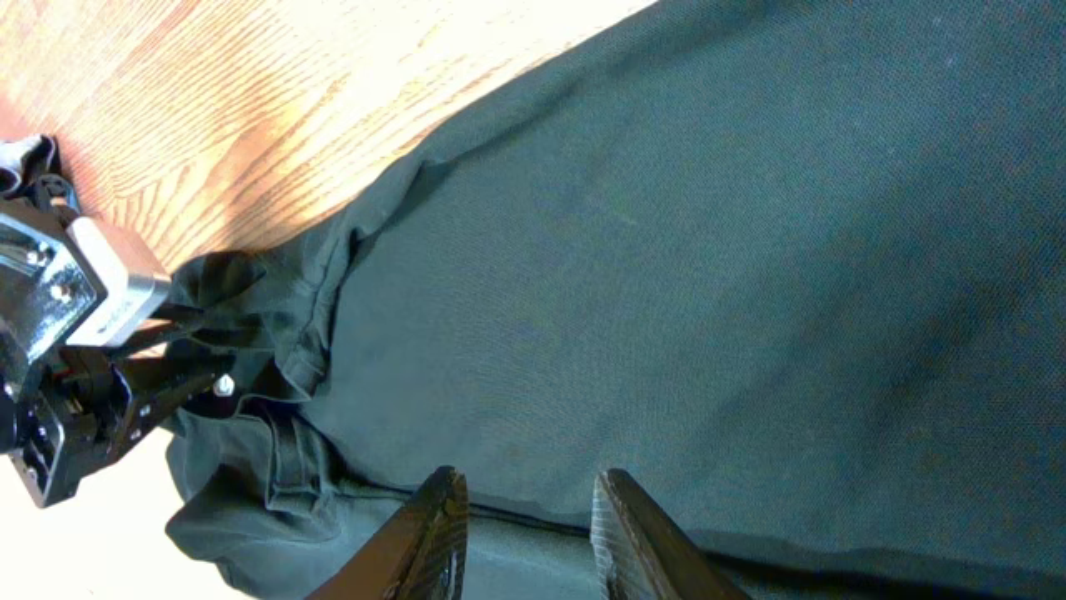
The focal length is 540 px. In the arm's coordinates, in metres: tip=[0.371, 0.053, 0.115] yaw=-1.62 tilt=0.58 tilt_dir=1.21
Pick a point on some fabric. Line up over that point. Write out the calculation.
Fabric: at (693, 277)
Spot straight below the gripper: (711, 321)
Offset right in the image ≈ -0.008 m
Offset up in the image ≈ 0.016 m
Image right, in the arm's axes = (cos(yaw), sin(yaw)) = (cos(-1.62), sin(-1.62)) = (-0.049, -0.999)
Image up, in the arm's axes = (-sin(yaw), cos(yaw)) = (0.999, -0.049)
Move = offset right × image right + offset up × image up = -0.008 × (-0.049, -0.999) + 0.016 × (0.999, -0.049) = (0.016, 0.007) m
New position = tip + move = (0.371, 0.053) + (0.016, 0.007) = (0.387, 0.060) m
Distance to move = √(0.016² + 0.007²) = 0.017 m
Lined up already (within 0.02 m)? 0.017 < 0.02, so yes
